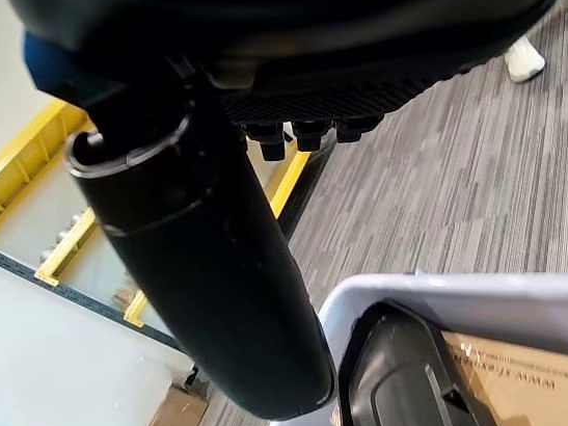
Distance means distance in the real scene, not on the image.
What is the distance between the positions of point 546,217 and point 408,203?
1.608 ft

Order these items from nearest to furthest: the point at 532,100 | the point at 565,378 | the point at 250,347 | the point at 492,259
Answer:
the point at 250,347
the point at 565,378
the point at 492,259
the point at 532,100

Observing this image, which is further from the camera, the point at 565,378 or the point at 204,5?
the point at 565,378

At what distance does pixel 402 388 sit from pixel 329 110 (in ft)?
1.030

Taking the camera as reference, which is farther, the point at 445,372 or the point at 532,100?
the point at 532,100

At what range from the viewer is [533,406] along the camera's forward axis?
0.230m

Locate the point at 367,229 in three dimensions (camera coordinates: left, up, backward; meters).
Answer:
(-0.356, -0.069, -1.361)

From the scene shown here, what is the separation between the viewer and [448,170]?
116.3cm

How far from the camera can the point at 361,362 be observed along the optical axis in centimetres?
36.0

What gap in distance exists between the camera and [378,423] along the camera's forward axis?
0.978 feet

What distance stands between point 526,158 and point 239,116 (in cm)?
110.2

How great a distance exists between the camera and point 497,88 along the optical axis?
121.2cm

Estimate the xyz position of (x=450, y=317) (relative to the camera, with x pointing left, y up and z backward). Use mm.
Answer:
(-163, -103, -308)

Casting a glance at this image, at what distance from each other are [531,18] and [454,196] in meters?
1.138

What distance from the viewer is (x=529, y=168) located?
89.5cm

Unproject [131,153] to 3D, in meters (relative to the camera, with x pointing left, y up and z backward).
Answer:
(0.025, 0.010, -0.051)

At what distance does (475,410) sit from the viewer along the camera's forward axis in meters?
0.240

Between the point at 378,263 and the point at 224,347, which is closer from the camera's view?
the point at 224,347

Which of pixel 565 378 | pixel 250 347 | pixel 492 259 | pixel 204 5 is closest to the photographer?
pixel 204 5

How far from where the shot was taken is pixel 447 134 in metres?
1.302

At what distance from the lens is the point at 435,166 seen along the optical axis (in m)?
1.238

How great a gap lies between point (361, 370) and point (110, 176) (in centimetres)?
37.4
